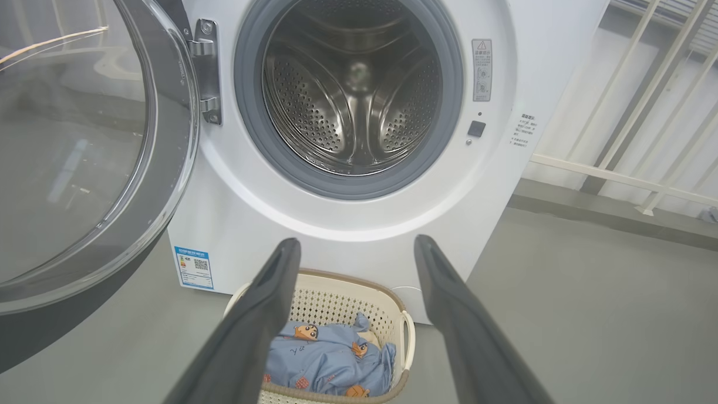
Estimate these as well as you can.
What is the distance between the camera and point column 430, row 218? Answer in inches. Maybe 19.2 in.
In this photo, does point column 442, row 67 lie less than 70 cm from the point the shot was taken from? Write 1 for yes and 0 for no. 1
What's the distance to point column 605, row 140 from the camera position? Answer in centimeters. I'd say 127.4 cm.
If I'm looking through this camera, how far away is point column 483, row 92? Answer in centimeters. The depth is 39.3 cm.
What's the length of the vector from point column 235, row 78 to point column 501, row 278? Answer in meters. 0.825 m or so.
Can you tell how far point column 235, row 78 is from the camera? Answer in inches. 15.5 in or so.
